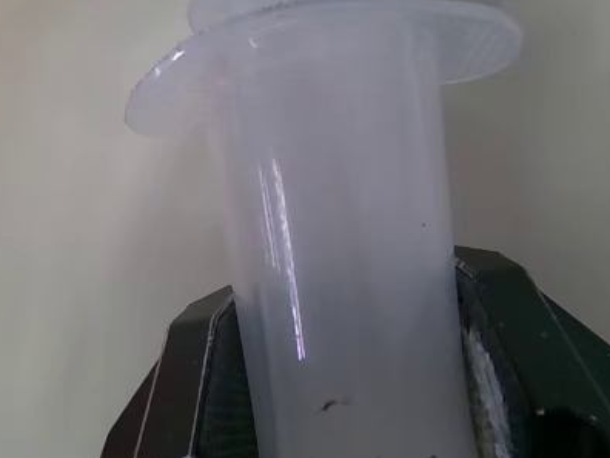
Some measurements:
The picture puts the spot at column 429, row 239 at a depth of 7.9 centimeters.
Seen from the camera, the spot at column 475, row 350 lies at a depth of 7.7 centimeters.
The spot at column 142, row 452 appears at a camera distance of 6.3 centimeters.
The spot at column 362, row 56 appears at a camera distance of 7.8 centimeters.
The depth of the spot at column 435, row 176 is 8.1 centimeters.
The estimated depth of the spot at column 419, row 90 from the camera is 8.2 centimeters.
